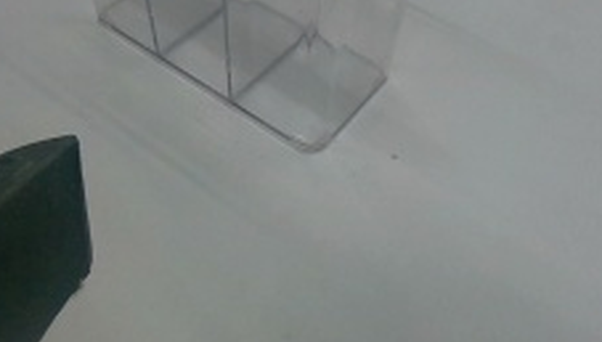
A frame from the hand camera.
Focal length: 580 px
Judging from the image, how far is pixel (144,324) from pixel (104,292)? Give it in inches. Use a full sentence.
A string stretched from pixel (144,324) to pixel (104,292) would measure 0.7 in.
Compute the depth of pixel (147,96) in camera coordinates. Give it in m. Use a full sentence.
From the viewpoint of this photo, pixel (147,96) is 0.236 m away.
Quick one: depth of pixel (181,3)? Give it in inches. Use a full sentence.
The range from the camera to pixel (181,3) is 8.1 in.
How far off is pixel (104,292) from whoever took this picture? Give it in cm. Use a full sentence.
Looking through the camera, pixel (104,292) is about 19.0 cm away.
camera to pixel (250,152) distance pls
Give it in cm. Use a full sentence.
Pixel (250,152) appears at a camera distance of 22.4 cm.
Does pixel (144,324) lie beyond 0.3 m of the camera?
nope
